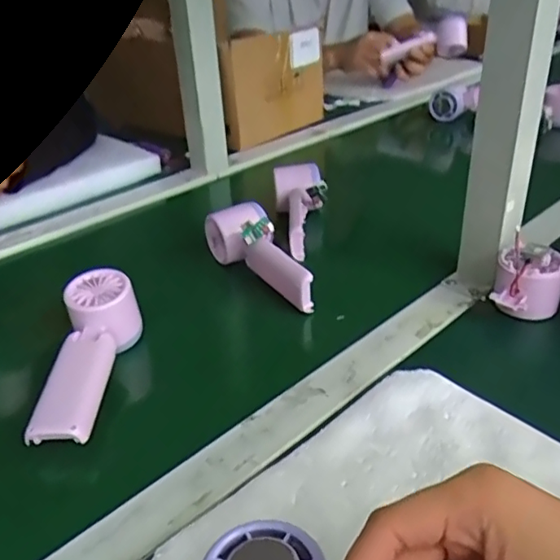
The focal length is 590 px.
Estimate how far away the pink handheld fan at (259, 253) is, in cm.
57.5
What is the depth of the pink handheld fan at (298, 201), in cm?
67.0
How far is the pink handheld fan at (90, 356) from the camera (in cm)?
45.4
